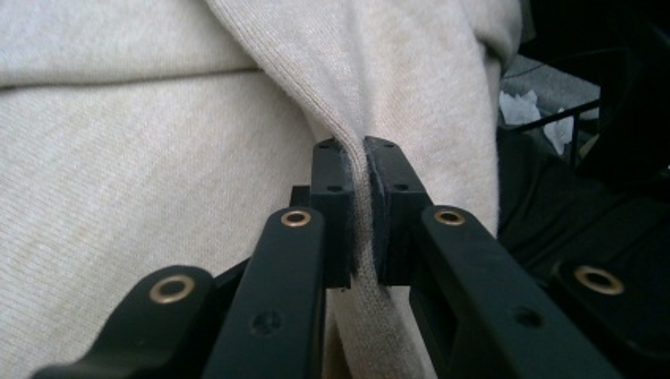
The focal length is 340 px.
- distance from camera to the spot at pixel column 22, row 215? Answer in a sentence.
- The camera sees the spot at pixel column 22, row 215 at a depth of 9.7 centimeters.
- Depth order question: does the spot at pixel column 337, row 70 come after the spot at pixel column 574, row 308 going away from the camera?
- yes
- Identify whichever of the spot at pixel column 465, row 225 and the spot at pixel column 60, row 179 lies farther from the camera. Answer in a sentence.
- Comparing the spot at pixel column 60, row 179 and the spot at pixel column 465, row 225, the more distant object is the spot at pixel column 60, row 179.
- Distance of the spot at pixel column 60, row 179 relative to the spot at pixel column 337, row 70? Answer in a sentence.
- distance from the spot at pixel column 337, row 70 to the spot at pixel column 60, row 179 is roughly 10.1 centimeters
